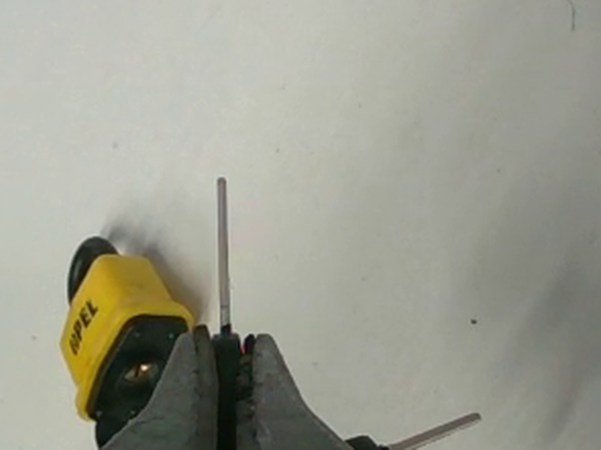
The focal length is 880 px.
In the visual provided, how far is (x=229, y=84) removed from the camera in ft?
0.977

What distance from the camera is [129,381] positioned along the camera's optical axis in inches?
11.05

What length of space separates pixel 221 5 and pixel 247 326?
0.114m

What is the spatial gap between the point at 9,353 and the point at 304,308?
171 millimetres

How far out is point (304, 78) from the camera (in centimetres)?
27.5

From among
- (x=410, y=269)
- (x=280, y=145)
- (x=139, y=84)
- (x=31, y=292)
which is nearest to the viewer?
(x=410, y=269)

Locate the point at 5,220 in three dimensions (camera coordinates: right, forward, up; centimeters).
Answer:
(-13.3, 38.8, 0.2)

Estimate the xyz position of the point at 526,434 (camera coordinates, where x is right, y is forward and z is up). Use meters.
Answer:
(0.052, 0.208, -0.049)

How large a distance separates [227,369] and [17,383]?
268 mm

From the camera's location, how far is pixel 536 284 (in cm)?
21.3

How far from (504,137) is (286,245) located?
0.251 feet

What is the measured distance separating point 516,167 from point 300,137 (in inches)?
2.93

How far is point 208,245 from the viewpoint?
11.52 inches

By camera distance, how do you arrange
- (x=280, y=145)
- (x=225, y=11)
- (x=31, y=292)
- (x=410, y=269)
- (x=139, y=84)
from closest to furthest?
1. (x=410, y=269)
2. (x=280, y=145)
3. (x=225, y=11)
4. (x=139, y=84)
5. (x=31, y=292)

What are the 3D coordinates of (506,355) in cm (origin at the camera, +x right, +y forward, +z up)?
(4.9, 21.5, -3.2)

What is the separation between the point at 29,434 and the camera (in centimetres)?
35.1

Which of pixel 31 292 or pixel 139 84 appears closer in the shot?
pixel 139 84

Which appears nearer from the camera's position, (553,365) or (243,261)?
(553,365)

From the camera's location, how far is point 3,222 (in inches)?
15.28

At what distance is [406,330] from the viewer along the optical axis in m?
0.235

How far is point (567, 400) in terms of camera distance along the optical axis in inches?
8.00

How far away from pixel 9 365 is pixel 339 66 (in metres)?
0.203

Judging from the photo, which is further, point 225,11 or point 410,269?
point 225,11
